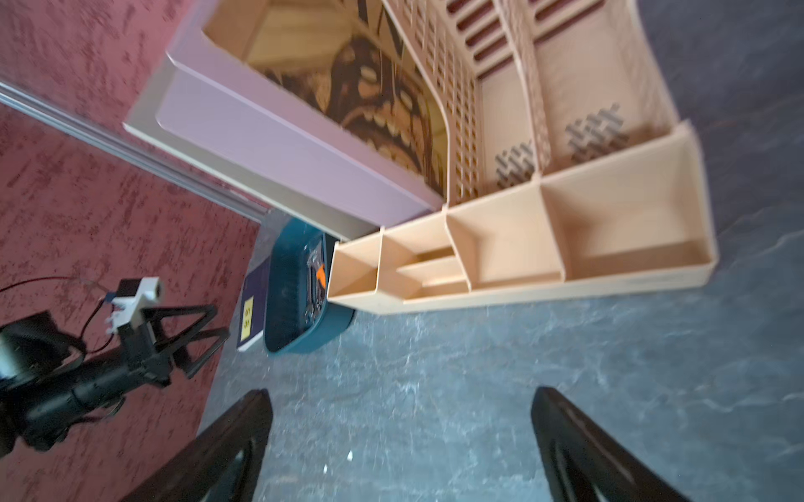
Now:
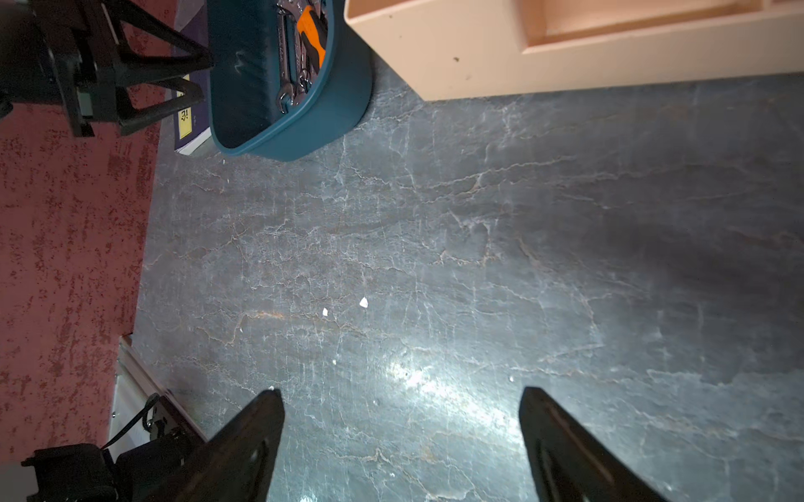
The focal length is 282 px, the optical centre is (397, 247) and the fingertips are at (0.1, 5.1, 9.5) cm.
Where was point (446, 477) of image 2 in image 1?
out of view
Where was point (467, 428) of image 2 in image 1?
out of view
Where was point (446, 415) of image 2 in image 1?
out of view
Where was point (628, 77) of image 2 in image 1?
[459, 305]
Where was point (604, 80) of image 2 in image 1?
[451, 306]
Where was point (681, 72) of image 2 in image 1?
[478, 303]
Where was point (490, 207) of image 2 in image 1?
[414, 376]
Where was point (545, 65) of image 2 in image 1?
[418, 305]
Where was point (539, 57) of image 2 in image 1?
[412, 304]
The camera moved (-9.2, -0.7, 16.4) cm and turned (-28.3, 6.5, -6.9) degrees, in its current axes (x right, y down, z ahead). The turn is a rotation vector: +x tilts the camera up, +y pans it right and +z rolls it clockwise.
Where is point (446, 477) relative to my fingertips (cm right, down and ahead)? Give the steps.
Same point in image 1: out of view, so can't triangulate
Depth ≈ 20.3 cm
Right of the camera ≈ 3.5 cm
Down from the camera ≈ 15.5 cm
Offset = (right, down, depth) - fingertips = (3.5, 15.5, 20.3) - (0.1, 5.1, 9.5) = (3.4, 10.4, 10.8) cm
Between the fingers? no
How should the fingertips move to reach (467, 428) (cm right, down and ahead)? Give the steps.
Same point in image 1: out of view, so can't triangulate
Depth ≈ 19.6 cm
Right of the camera ≈ 4.9 cm
Down from the camera ≈ 11.7 cm
Offset = (right, down, depth) - fingertips = (4.9, 11.7, 19.6) - (0.1, 5.1, 9.5) = (4.8, 6.6, 10.1) cm
Between the fingers? no
